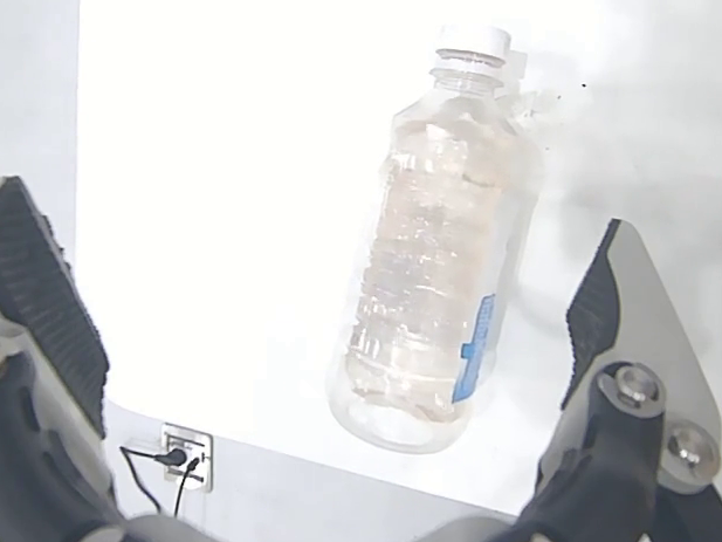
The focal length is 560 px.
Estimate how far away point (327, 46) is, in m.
0.29
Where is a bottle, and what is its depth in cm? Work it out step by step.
Location: (406, 374)
Opposite edges: (390, 449), (494, 28)
Size in pixels = √((494 - 390)² + (449 - 28)²) = 434 px
True size ≈ 21.2 cm
Depth = focal length × true size / size in pixels = 560 × 21.2 / 434 = 27.4 cm
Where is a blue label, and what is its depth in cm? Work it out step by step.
Location: (474, 348)
Opposite edges: (460, 401), (484, 297)
Size in pixels = √((484 - 460)² + (401 - 297)²) = 107 px
True size ≈ 4.6 cm
Depth = focal length × true size / size in pixels = 560 × 4.6 / 107 = 24.1 cm
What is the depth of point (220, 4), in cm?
31.4
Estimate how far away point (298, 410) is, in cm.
31.4
